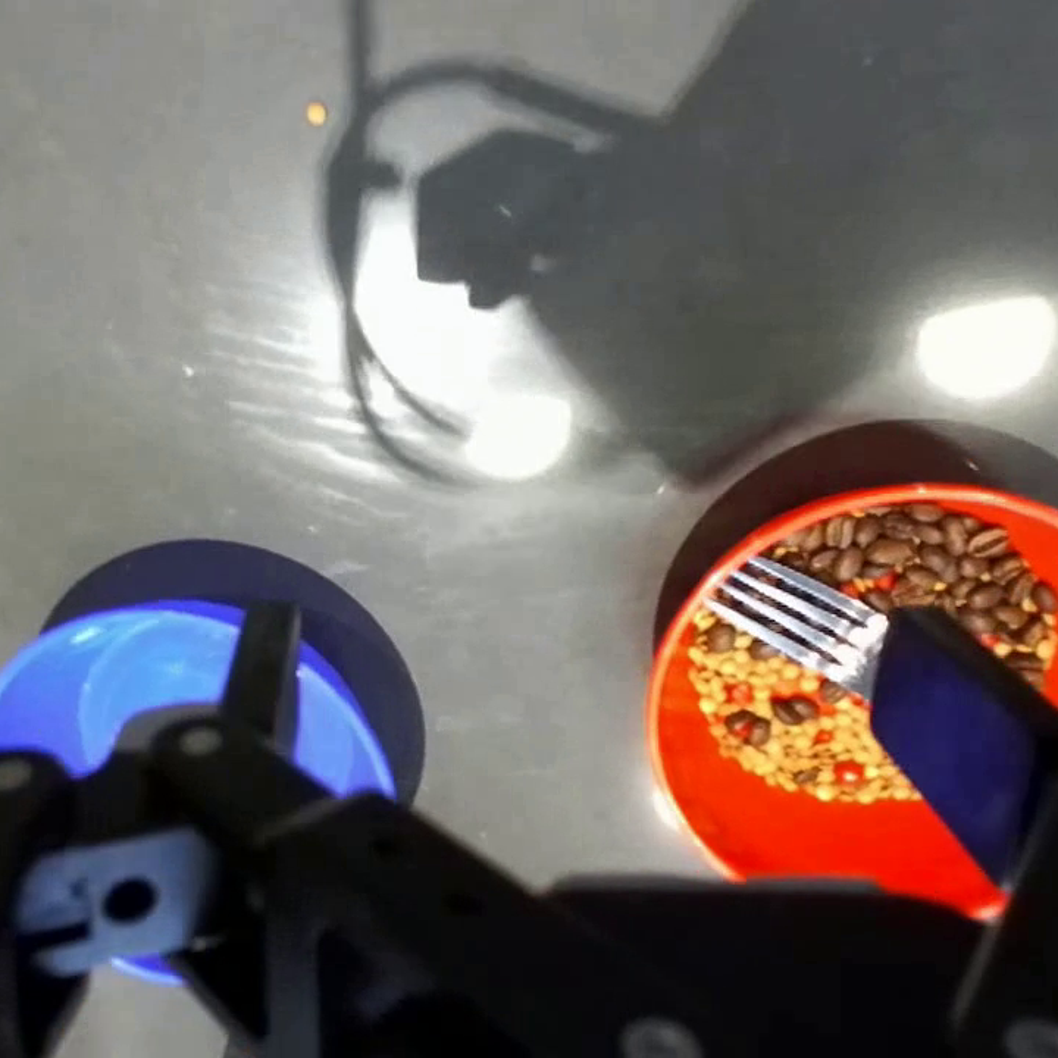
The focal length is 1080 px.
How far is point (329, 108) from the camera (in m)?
0.303
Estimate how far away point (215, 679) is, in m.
0.374
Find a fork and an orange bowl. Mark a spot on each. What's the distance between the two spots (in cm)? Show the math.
Fork: pixel (776, 604), depth ≈ 33.1 cm
Orange bowl: pixel (769, 832), depth ≈ 34.2 cm
Gap across the image ≈ 7.3 cm
Depth gap = 34.2 - 33.1 = 1.1 cm
Straight-line distance = √(gap across the image² + depth gap²) = √(7.3² + 1.1²) = 7.4 cm
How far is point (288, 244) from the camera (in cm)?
31.8
